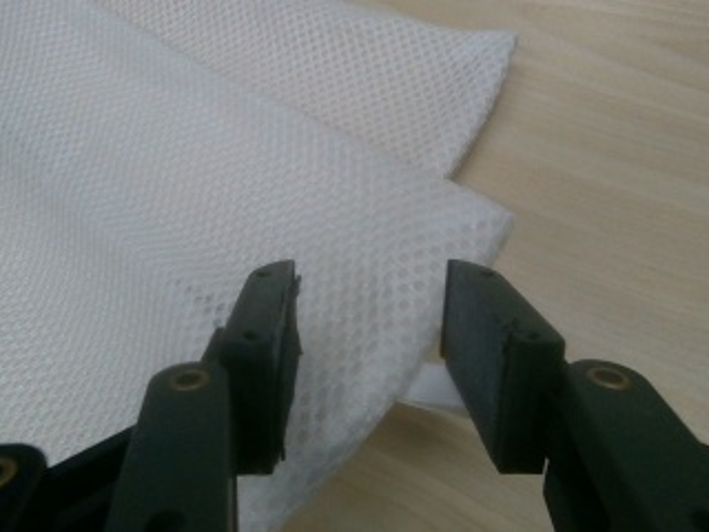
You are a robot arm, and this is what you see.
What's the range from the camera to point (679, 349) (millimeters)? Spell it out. One hundred forty-one millimetres
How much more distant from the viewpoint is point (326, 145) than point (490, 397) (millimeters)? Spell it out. Eighty-five millimetres
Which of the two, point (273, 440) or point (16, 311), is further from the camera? Point (16, 311)
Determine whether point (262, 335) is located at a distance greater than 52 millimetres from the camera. Yep
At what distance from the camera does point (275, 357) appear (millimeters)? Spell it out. Seventy-three millimetres
